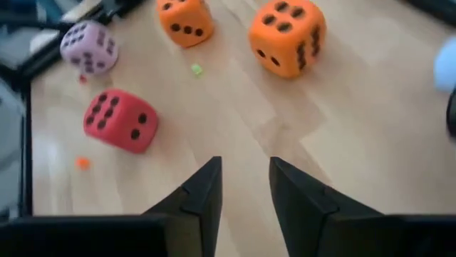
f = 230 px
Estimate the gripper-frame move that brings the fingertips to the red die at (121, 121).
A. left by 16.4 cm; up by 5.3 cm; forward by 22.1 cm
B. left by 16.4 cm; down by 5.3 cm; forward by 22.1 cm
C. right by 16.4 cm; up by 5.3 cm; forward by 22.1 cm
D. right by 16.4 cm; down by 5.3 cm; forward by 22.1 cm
B. left by 16.4 cm; down by 5.3 cm; forward by 22.1 cm
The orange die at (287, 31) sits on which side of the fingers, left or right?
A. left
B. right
B. right
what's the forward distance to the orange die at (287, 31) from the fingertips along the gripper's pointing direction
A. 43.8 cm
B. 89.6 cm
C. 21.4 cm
C. 21.4 cm
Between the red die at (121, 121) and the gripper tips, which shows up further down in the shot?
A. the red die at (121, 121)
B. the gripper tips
B. the gripper tips
